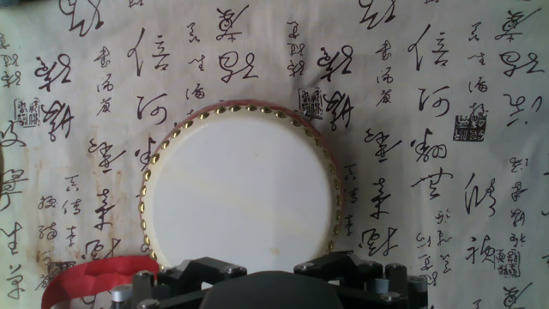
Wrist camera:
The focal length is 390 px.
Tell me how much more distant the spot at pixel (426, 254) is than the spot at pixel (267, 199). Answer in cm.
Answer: 12.0
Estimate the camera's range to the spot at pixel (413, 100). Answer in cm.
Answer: 42.2
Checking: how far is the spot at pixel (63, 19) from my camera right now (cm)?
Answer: 40.9
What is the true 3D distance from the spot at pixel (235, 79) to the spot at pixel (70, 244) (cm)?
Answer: 25.0
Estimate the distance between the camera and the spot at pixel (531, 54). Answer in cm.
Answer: 42.0
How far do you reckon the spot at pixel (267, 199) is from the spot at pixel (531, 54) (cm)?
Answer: 33.7
